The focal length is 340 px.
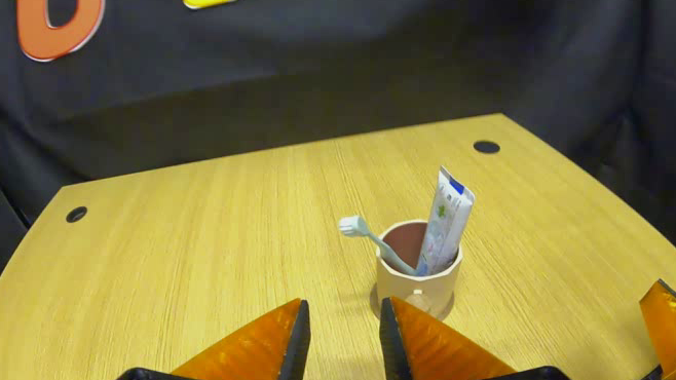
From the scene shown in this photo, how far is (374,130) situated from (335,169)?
127 mm

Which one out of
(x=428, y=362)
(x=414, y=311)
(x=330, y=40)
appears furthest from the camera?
(x=330, y=40)

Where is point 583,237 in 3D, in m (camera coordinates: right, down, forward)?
(0.310, 0.074, 0.330)

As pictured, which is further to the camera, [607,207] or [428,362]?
[607,207]

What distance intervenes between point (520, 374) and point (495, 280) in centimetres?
27.4

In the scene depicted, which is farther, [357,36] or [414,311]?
[357,36]

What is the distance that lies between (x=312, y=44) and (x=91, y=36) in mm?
339

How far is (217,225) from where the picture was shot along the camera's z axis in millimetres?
424

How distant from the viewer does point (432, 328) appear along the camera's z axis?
11.4 cm

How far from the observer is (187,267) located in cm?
36.5

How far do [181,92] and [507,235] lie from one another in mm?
496

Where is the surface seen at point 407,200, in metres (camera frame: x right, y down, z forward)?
(0.092, 0.017, 0.431)

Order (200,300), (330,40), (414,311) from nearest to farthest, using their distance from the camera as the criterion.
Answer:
(414,311) < (200,300) < (330,40)

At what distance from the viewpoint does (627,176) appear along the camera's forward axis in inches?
20.22

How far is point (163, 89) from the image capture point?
0.411m

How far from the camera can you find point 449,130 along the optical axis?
0.559 metres

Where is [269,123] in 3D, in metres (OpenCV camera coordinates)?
(-0.110, -0.119, 0.508)

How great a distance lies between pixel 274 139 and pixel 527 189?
40.6cm

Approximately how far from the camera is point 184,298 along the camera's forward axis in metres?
0.328

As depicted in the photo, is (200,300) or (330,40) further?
(330,40)

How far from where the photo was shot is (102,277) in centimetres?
34.7

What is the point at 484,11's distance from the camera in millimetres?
444

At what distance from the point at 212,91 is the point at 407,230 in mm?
362
